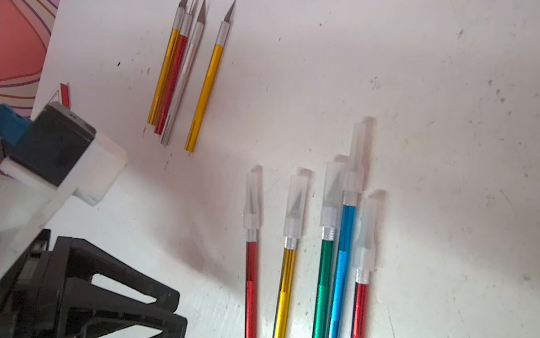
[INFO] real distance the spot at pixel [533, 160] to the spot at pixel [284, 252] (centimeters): 15.2
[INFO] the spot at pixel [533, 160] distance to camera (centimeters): 16.8
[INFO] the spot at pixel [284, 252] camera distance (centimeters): 23.8
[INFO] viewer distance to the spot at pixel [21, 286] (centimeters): 17.5
